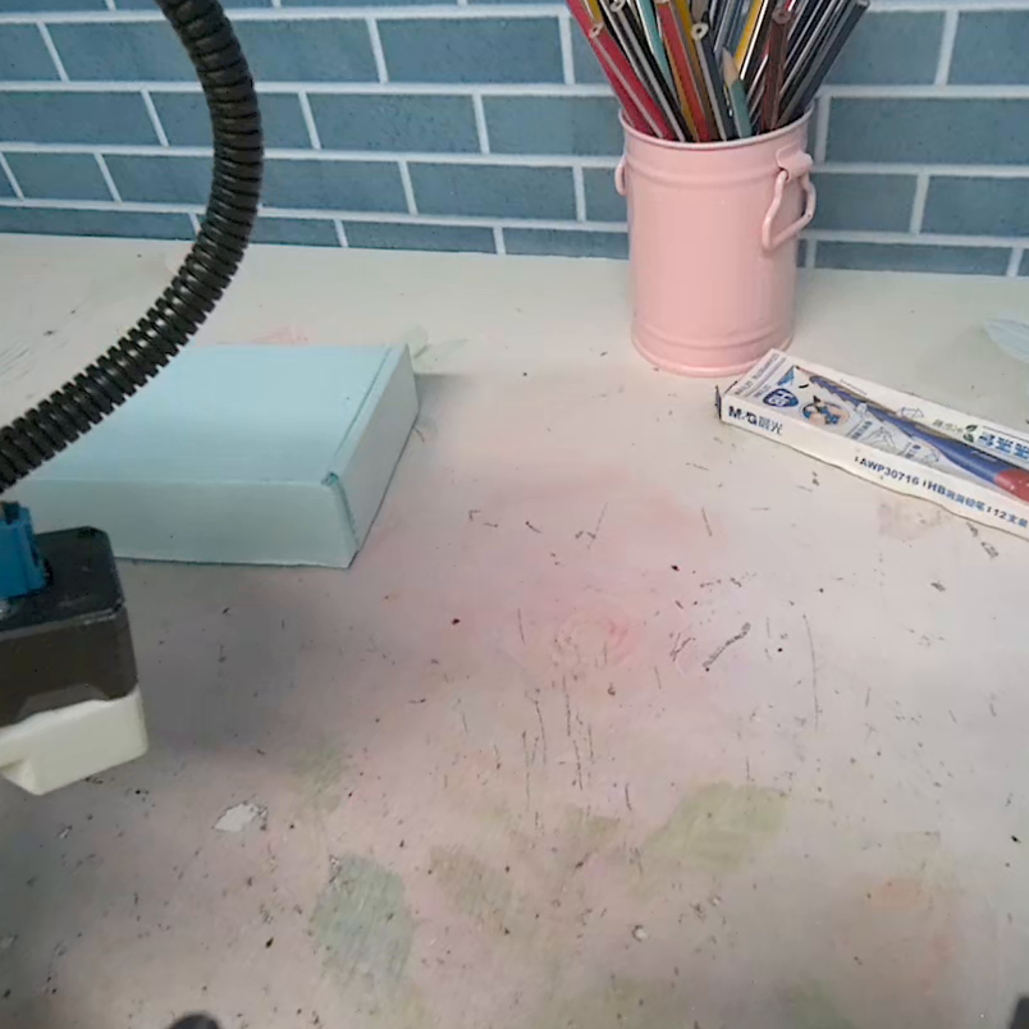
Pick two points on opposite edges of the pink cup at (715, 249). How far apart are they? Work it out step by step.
True size ≈ 8.2 cm
Opposite edges: (630, 256), (794, 244)
Size in pixels = √((794 - 630)² + (256 - 244)²) = 164 px
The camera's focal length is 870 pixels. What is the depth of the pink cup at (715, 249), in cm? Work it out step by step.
Depth = focal length × true size / size in pixels = 870 × 8.2 / 164 = 43.5 cm
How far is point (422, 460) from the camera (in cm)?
43.8
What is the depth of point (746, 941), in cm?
26.4
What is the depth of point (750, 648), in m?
0.342
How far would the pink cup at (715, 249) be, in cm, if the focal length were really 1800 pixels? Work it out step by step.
Depth = focal length × true size / size in pixels = 1800 × 8.2 / 164 = 90.0 cm
